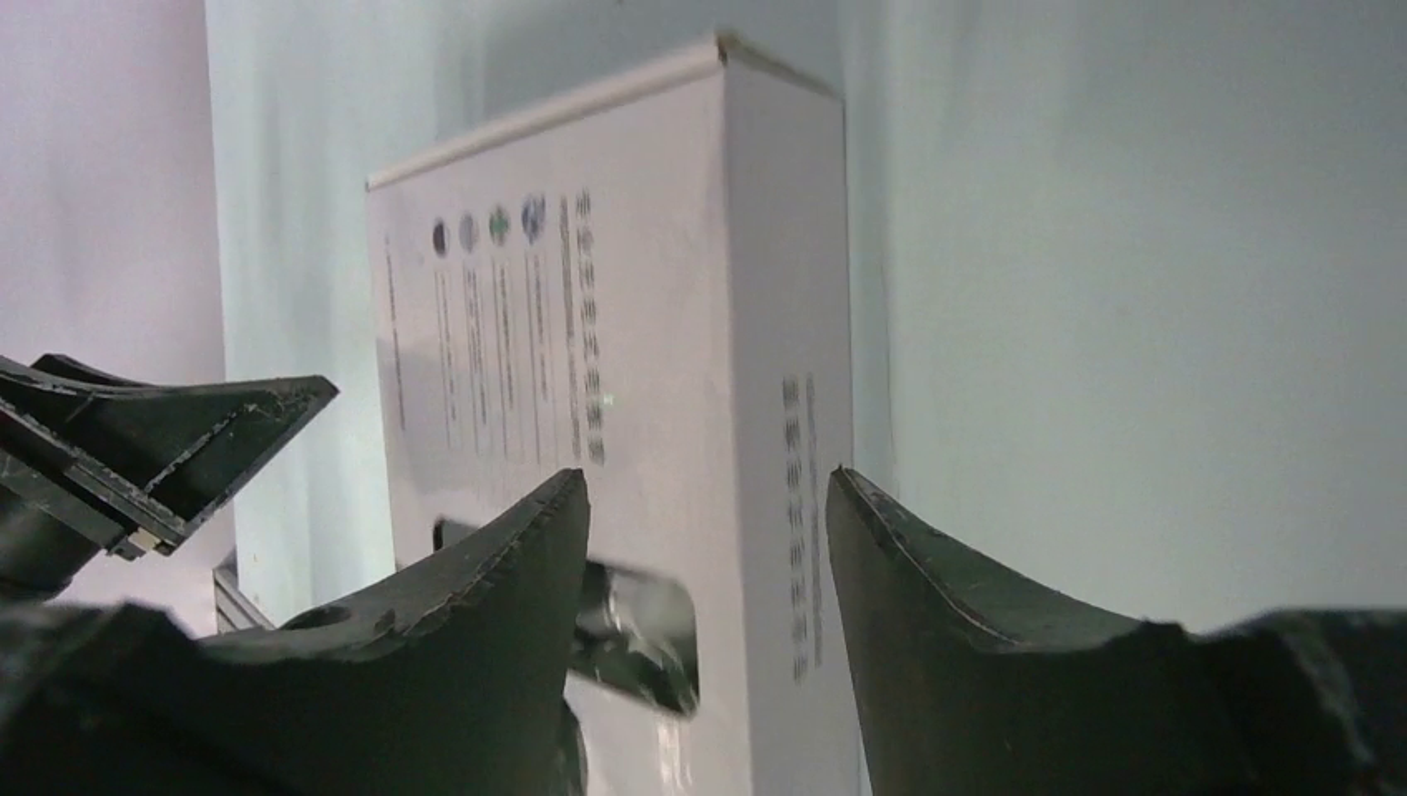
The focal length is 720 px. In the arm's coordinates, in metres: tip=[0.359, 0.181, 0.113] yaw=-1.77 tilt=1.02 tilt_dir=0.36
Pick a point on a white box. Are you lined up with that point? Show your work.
White box: at (613, 281)
Spot straight below the gripper: (916, 437)
Error right in the image ≈ -0.068 m
Error up in the image ≈ 0.049 m
Image right, in the arm's axes = (cos(yaw), sin(yaw)) = (cos(-1.77), sin(-1.77)) = (-0.198, -0.980)
Image up, in the arm's axes = (-sin(yaw), cos(yaw)) = (0.980, -0.198)
Move = error right * image right + error up * image up = -0.068 * (-0.198, -0.980) + 0.049 * (0.980, -0.198) = (0.061, 0.057) m
New position = tip + move = (0.359, 0.181) + (0.061, 0.057) = (0.420, 0.238) m
Distance to move = sqrt(0.061^2 + 0.057^2) = 0.083 m
Lined up (within 0.02 m)? 0.083 >= 0.02, so no
